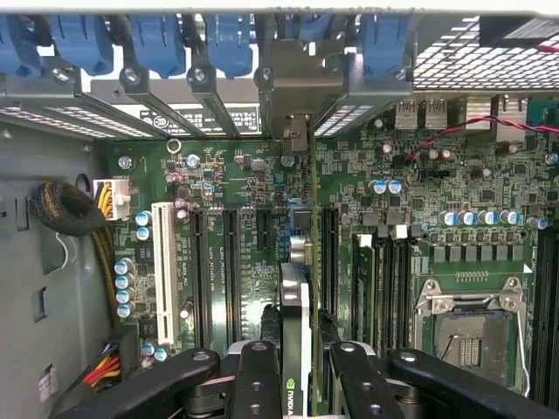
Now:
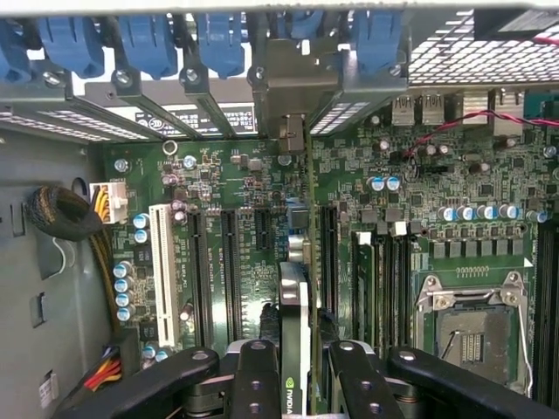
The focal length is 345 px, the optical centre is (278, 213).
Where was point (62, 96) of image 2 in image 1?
[71, 92]
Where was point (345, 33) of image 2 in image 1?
[352, 37]
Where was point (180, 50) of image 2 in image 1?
[188, 49]
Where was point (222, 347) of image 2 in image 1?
[221, 346]
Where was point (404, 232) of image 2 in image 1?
[405, 235]
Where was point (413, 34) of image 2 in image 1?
[419, 39]
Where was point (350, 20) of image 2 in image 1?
[357, 24]
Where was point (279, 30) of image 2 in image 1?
[286, 32]
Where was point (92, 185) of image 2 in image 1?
[95, 181]
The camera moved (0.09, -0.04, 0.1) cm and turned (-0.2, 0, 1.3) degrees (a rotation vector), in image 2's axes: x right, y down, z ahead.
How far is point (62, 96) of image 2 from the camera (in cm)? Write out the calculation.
Match in image 1: (71, 92)
Lens distortion: small
Without the rotation = (71, 92) rotated by (0.2, 0, -1.3) degrees = (68, 95)
Disparity in x = 68 − 62 = 6 px, too small to triangulate
Depth by eye ≈ 10.1 cm
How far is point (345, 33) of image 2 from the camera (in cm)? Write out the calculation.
Match in image 1: (352, 37)
Lens distortion: small
Without the rotation = (352, 37) rotated by (0.2, 0, -1.3) degrees = (348, 34)
Disparity in x = 348 − 345 = 3 px, too small to triangulate
Depth by eye ≈ 9.8 cm
